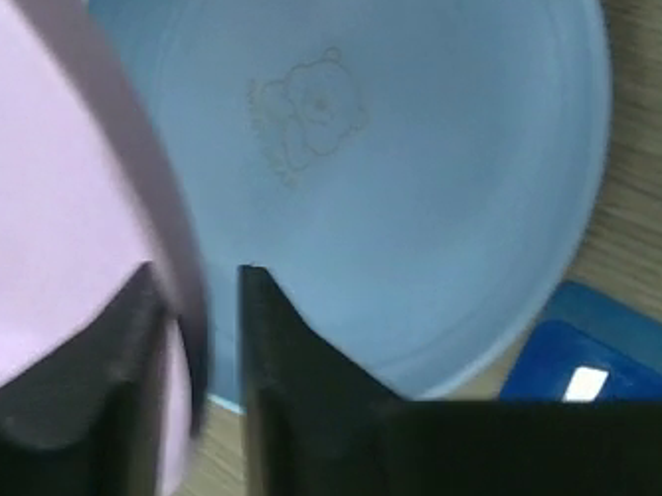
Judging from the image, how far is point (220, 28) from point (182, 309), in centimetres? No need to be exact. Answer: 17 cm.
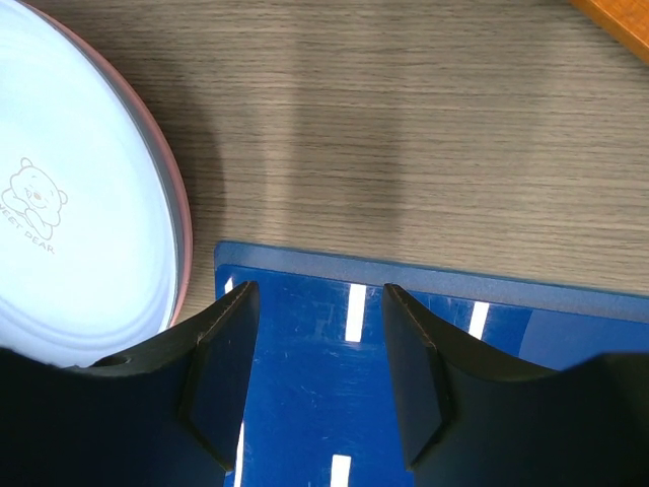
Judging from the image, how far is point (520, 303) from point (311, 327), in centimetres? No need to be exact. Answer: 11 cm.
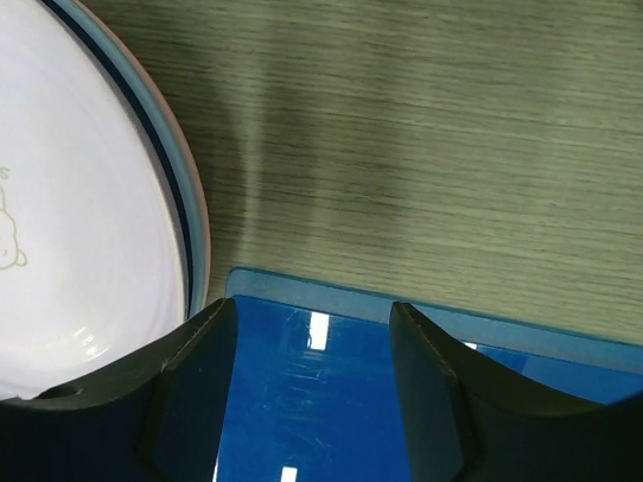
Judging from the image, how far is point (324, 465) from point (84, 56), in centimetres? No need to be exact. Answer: 21 cm.
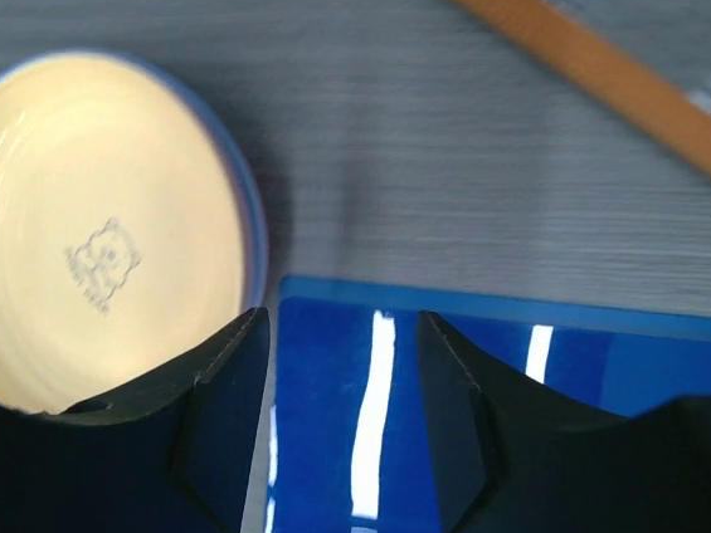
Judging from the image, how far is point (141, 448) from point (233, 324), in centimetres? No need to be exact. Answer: 7 cm.
